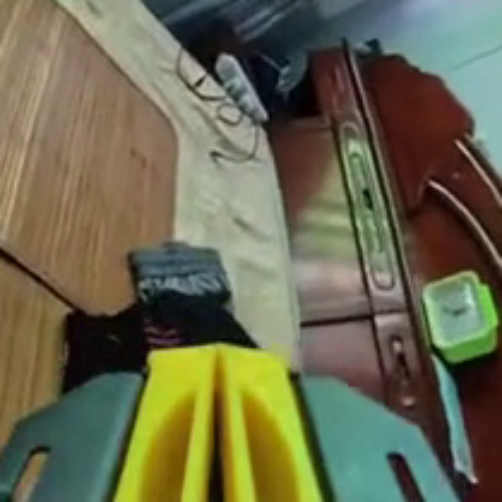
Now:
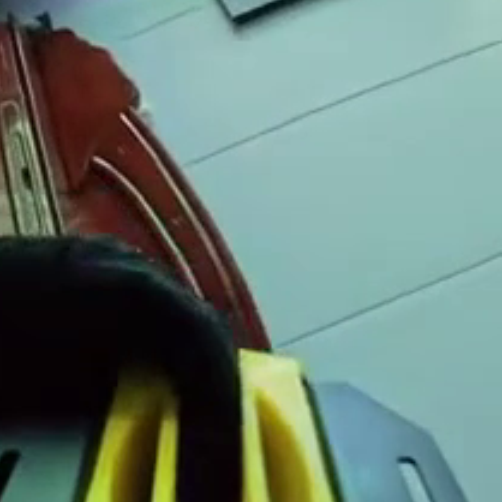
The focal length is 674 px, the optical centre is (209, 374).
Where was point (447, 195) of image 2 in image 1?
out of view
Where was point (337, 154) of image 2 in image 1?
out of view
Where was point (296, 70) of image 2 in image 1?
out of view
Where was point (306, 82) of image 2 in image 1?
out of view
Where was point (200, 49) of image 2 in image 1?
out of view
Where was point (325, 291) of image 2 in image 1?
out of view
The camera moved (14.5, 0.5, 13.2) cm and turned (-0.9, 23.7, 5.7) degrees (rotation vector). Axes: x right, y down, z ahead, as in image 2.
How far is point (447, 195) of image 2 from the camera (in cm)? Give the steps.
Match in image 1: out of view, so can't triangulate
Depth: about 207.0 cm
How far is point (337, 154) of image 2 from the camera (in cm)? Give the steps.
Match in image 1: out of view, so can't triangulate
Depth: about 219.9 cm
